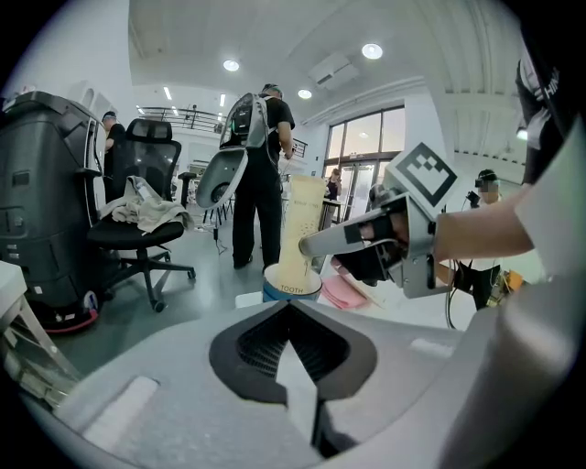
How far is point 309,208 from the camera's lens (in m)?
0.17

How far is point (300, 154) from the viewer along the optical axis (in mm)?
5719

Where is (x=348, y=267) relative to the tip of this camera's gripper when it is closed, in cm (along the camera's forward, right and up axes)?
(6.3, 6.7, 0.8)

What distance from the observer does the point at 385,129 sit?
3.44 metres

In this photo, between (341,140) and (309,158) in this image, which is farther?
(309,158)

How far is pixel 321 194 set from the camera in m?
0.17

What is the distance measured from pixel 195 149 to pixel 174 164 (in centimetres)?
481.9

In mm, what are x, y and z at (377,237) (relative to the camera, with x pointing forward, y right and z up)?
(125, 86, -5)

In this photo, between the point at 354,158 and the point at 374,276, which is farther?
the point at 354,158

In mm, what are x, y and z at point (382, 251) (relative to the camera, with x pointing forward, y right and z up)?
(156, 115, -24)

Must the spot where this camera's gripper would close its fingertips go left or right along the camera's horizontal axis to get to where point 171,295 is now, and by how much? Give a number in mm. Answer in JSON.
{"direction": "left", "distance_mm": 756}

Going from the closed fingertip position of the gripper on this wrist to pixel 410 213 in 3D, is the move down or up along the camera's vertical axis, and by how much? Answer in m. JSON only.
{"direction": "up", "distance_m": 0.069}

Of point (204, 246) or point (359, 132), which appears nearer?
point (204, 246)

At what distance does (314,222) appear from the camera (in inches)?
6.57

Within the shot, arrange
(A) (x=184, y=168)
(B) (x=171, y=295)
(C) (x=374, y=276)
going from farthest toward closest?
(A) (x=184, y=168)
(B) (x=171, y=295)
(C) (x=374, y=276)

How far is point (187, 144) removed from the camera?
3.62m

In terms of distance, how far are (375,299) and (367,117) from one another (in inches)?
249.76

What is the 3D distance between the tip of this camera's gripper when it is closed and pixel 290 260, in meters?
0.06

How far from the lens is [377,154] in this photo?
3.80m

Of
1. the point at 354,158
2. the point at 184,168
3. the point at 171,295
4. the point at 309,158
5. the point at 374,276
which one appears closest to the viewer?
the point at 374,276

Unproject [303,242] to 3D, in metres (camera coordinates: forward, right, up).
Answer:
(0.162, 0.014, -0.012)

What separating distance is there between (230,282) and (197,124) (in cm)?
598.3

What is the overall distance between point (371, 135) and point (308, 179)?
5.80 m

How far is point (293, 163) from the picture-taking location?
5757 mm

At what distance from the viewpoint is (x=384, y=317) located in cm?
23.2

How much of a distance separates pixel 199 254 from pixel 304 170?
5739mm

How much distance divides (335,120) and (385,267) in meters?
7.00
